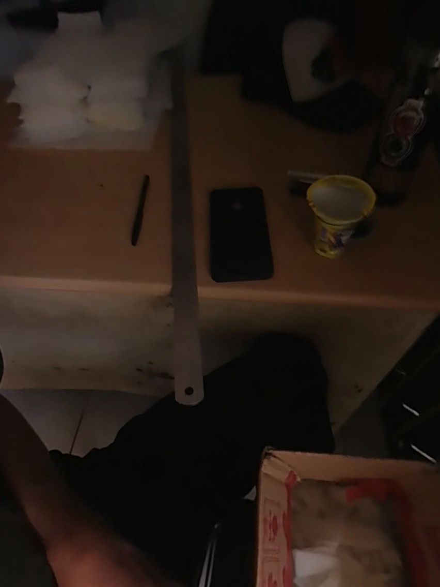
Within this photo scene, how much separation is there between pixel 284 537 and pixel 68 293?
0.382 m

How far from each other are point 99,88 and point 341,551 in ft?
2.250

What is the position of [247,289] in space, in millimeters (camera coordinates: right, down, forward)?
(34, -5, 425)

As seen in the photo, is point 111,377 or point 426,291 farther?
point 111,377

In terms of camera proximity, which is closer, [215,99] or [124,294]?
[124,294]

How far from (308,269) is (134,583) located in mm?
345

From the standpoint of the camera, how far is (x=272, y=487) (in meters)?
0.346

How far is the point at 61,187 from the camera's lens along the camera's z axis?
60.9 centimetres

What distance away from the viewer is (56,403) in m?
0.991

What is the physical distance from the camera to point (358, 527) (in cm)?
39.4

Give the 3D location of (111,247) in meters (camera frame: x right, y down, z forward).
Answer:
(-0.148, -0.063, 0.469)

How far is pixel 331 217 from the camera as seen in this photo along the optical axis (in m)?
0.366

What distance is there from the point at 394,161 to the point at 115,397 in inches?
36.49

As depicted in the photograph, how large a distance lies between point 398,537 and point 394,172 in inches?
17.16

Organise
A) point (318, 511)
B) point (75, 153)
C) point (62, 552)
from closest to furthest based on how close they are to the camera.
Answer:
point (62, 552) < point (318, 511) < point (75, 153)

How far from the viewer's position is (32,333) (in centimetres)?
65.5

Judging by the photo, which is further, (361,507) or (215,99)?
(215,99)

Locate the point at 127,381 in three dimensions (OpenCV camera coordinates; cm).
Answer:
(-23.5, 22.3, 87.4)

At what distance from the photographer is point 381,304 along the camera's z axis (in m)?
0.421

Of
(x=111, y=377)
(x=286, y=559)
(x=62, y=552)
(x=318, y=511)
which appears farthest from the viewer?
(x=111, y=377)

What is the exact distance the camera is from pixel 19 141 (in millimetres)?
608

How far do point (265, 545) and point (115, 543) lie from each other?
0.456 ft

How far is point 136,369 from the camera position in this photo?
2.627ft
